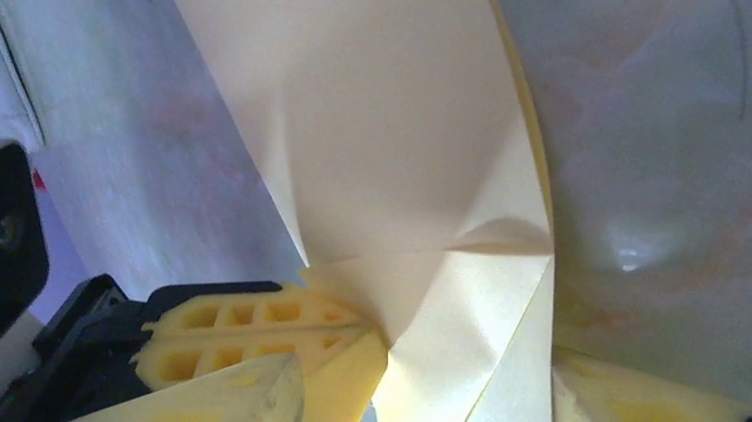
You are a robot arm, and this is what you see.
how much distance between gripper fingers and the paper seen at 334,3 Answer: Estimated at 79 mm.
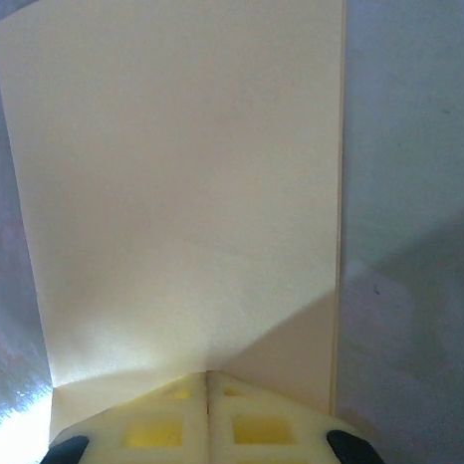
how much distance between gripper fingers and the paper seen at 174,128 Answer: Estimated at 61 mm.
